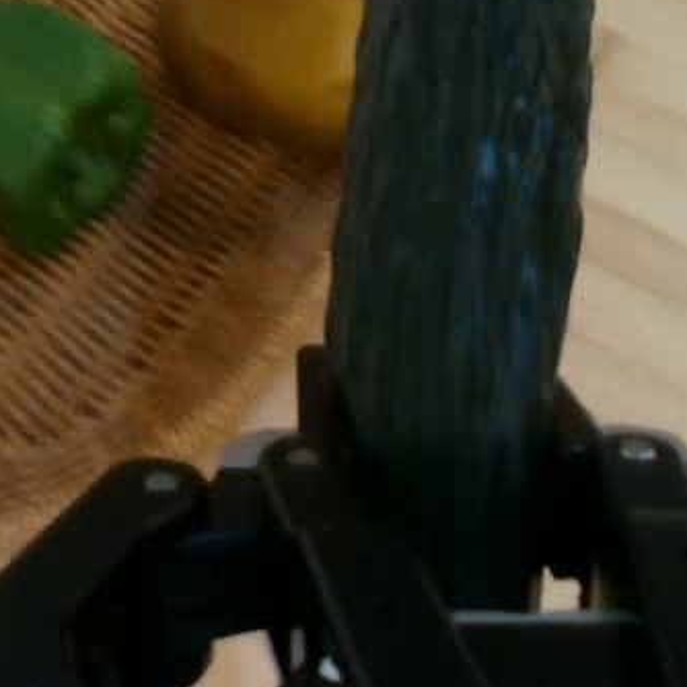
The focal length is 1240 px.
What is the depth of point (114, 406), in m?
0.40
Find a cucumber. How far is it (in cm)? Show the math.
Pixel: (476, 101)
Edges: (348, 140), (585, 163)
Apparent span = √((585 − 348)² + (163 − 140)²) = 238 px
True span ≈ 2.8 cm
Distance from the camera = focal length × true span ÷ apparent span = 1240 × 2.8 ÷ 238 = 14.6 cm
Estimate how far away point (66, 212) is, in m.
0.40
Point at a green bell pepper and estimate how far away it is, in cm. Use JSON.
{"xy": [21, 116], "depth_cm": 37.9}
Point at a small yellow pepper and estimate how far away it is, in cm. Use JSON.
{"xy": [268, 46], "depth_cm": 39.0}
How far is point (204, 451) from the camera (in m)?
0.32
